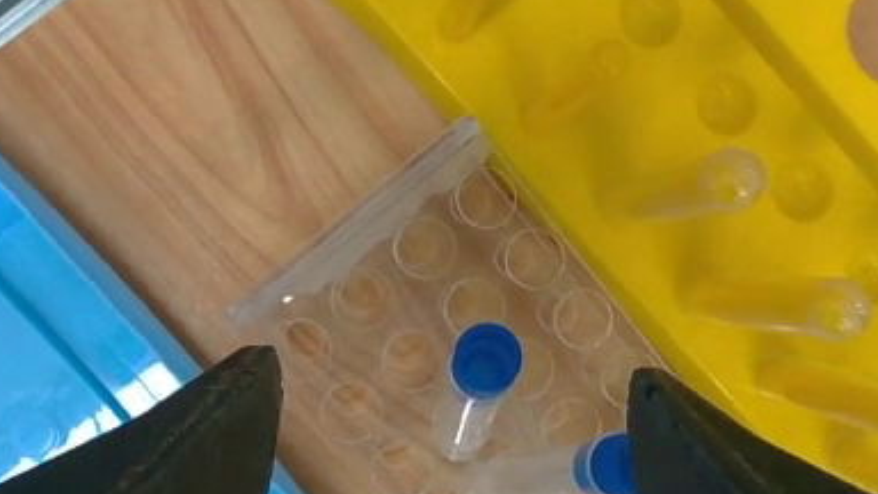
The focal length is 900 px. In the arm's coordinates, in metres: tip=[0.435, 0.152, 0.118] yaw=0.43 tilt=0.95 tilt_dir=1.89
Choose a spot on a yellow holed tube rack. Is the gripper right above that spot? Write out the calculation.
Yellow holed tube rack: pixel (693, 69)
Spot straight below the gripper: (403, 361)
Error right in the picture ≈ 0.075 m
Error up in the picture ≈ 0.080 m
Picture right, in the arm's axes = (cos(yaw), sin(yaw)) = (cos(0.43), sin(0.43)) = (0.909, 0.417)
Picture up, in the arm's axes = (-sin(yaw), cos(yaw)) = (-0.417, 0.909)
Move = error right × picture right + error up × picture up = 0.075 × (0.909, 0.417) + 0.080 × (-0.417, 0.909) = (0.035, 0.104) m
Goal = tip + move = (0.435, 0.152) + (0.035, 0.104) = (0.470, 0.256) m
Distance to move = √(0.035² + 0.104²) = 0.110 m
Lined up (within 0.02 m)? 0.110 ≥ 0.02, so no
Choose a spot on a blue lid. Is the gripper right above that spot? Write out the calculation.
Blue lid: pixel (490, 353)
Spot straight below the gripper: (403, 361)
Error right in the picture ≈ 0.010 m
Error up in the picture ≈ 0.004 m
Picture right, in the arm's axes = (cos(yaw), sin(yaw)) = (cos(0.43), sin(0.43)) = (0.909, 0.417)
Picture up, in the arm's axes = (-sin(yaw), cos(yaw)) = (-0.417, 0.909)
Move = error right × picture right + error up × picture up = 0.010 × (0.909, 0.417) + 0.004 × (-0.417, 0.909) = (0.007, 0.008) m
Goal = tip + move = (0.435, 0.152) + (0.007, 0.008) = (0.442, 0.160) m
Distance to move = √(0.007² + 0.008²) = 0.011 m
Lined up (within 0.02 m)? 0.011 < 0.02, so yes
